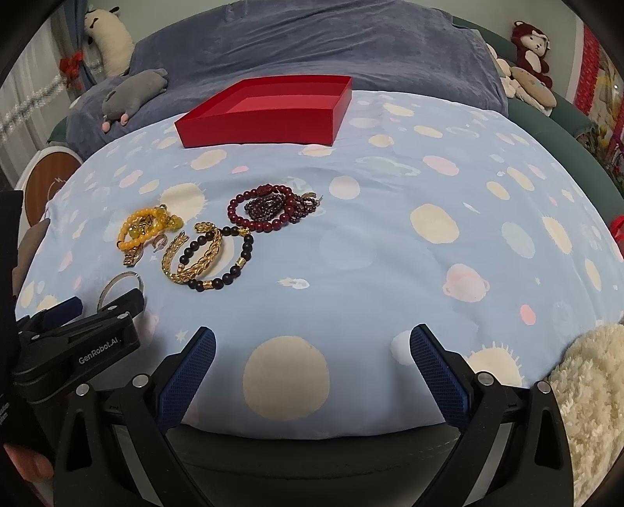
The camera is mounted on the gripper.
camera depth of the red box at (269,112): 25.4 cm.
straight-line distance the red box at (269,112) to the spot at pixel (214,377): 28.5 cm.
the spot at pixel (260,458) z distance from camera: 10.2 cm.
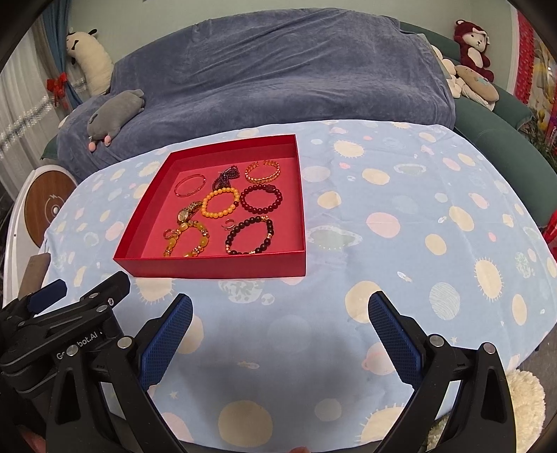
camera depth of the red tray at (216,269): 22.7 cm.
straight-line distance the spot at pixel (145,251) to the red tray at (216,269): 14.5 cm.
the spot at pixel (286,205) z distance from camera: 30.9 cm.
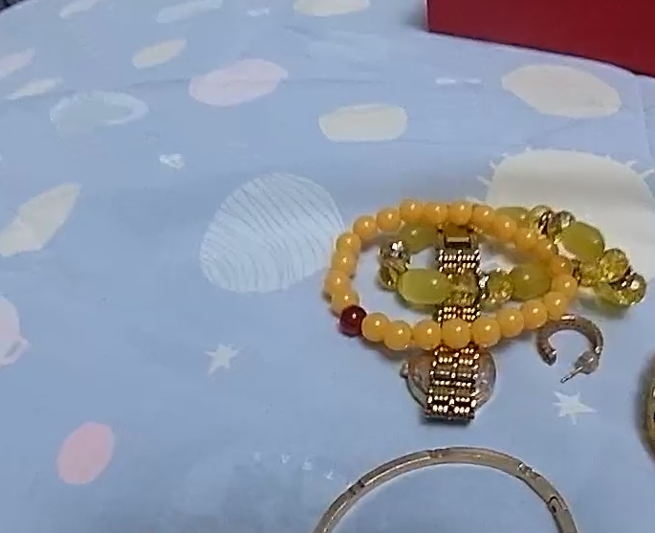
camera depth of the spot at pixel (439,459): 13.0 cm.
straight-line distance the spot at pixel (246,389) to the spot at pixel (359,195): 8.0 cm.
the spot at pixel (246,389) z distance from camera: 15.1 cm.
